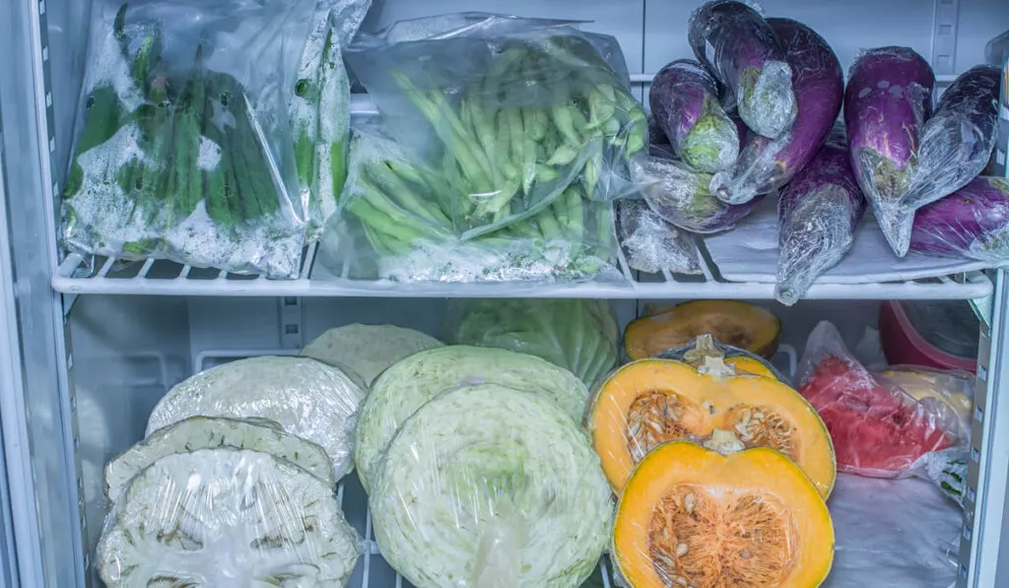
Q1. What depth would a depth sensor at the camera report for the halved pumpkin seen at (704, 418)? Roughly is fine.
A1. The depth is 127cm.

Q2. How far is the watermelon slice seen at (872, 419) located from the purple eggplant seen at (887, 129)? Roughly is fine.
A2. Roughly 31cm.

Q3. Looking at this photo, what's the depth of the watermelon slice seen at (872, 419)? Roughly is fine.
A3. About 139cm from the camera.

Q4. Can you tell if the spot at (22, 346) is closer to the camera than the spot at (882, 482)? Yes or no?
A4. Yes.

Q5. Compared with the spot at (891, 477), is the purple eggplant seen at (887, 129) farther from the camera? Yes or no?
A5. No.

Q6. How far is the halved pumpkin seen at (704, 418) from the spot at (891, 477)? Roughly is fine.
A6. Somewhere around 23cm.

Q7. Give me the depth of the spot at (111, 54). Roughly is fine.
A7. That's 126cm.

